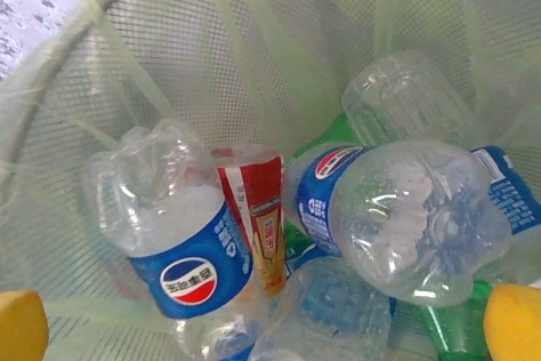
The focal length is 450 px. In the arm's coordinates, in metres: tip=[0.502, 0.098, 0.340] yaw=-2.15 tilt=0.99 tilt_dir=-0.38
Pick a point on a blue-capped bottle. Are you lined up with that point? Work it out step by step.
Blue-capped bottle: pixel (154, 191)
Spot straight below the gripper: (353, 358)
Offset right in the image ~ -0.077 m
Offset up in the image ~ 0.070 m
Image right, in the arm's axes = (cos(yaw), sin(yaw)) = (cos(-2.15), sin(-2.15)) = (-0.547, -0.837)
Image up, in the arm's axes = (-sin(yaw), cos(yaw)) = (0.837, -0.547)
Move = offset right * image right + offset up * image up = -0.077 * (-0.547, -0.837) + 0.070 * (0.837, -0.547) = (0.101, 0.026) m
Goal = tip + move = (0.502, 0.098) + (0.101, 0.026) = (0.603, 0.124) m
Length of the move = sqrt(0.101**2 + 0.026**2) = 0.104 m
Lined up (within 0.02 m)? 0.104 >= 0.02, so no
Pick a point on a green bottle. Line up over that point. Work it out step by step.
Green bottle: pixel (454, 328)
Spot straight below the gripper: (353, 358)
Offset right in the image ~ 0.054 m
Offset up in the image ~ 0.018 m
Image right, in the arm's axes = (cos(yaw), sin(yaw)) = (cos(-2.15), sin(-2.15)) = (-0.547, -0.837)
Image up, in the arm's axes = (-sin(yaw), cos(yaw)) = (0.837, -0.547)
Move = offset right * image right + offset up * image up = 0.054 * (-0.547, -0.837) + 0.018 * (0.837, -0.547) = (-0.014, -0.055) m
Goal = tip + move = (0.502, 0.098) + (-0.014, -0.055) = (0.488, 0.043) m
Length of the move = sqrt((-0.014)**2 + (-0.055)**2) = 0.057 m
Lined up before moving (within 0.02 m)? 0.057 >= 0.02, so no
